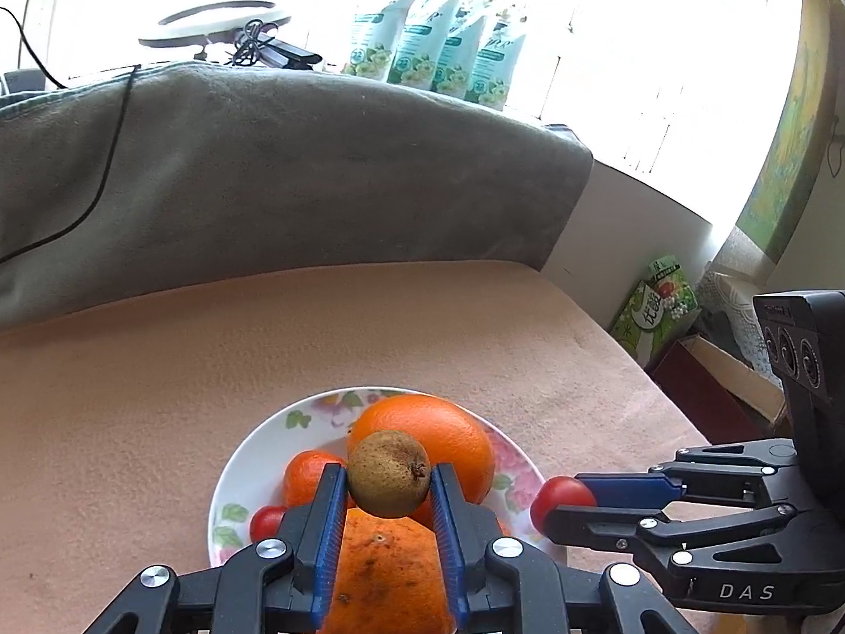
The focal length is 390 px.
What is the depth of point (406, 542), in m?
0.137
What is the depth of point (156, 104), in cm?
18.1
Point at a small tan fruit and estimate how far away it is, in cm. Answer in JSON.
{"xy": [388, 466], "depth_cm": 10.9}
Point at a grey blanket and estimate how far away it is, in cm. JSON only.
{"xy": [239, 172], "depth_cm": 23.8}
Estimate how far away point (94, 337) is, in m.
0.242
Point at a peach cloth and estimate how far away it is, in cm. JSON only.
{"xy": [85, 438], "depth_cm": 18.9}
